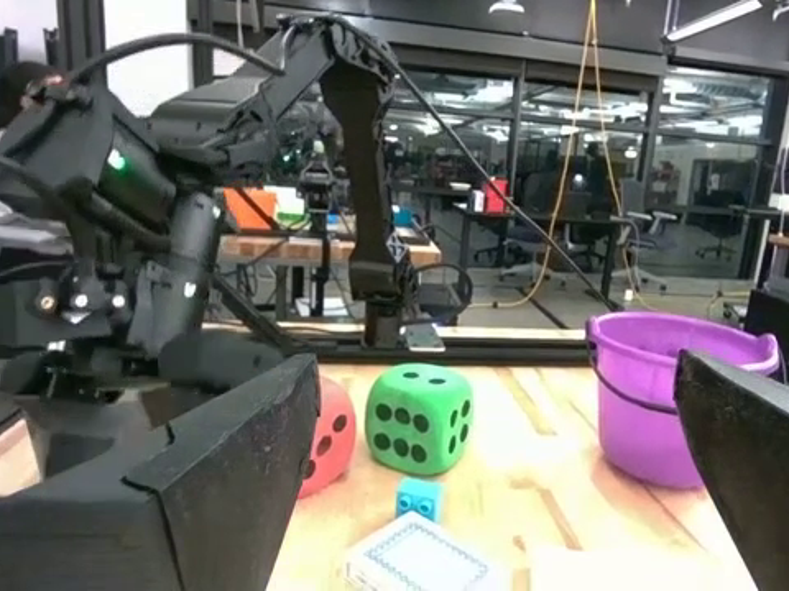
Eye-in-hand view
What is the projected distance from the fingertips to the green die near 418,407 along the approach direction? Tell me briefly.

About 30 cm, forward only.

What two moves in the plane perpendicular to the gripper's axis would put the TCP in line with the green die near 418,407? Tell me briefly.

Shift 4 cm left and 20 cm down.

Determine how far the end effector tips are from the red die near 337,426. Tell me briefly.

roughly 37 cm

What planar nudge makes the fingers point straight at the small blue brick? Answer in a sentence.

Move 4 cm left and 23 cm down to align with the small blue brick.

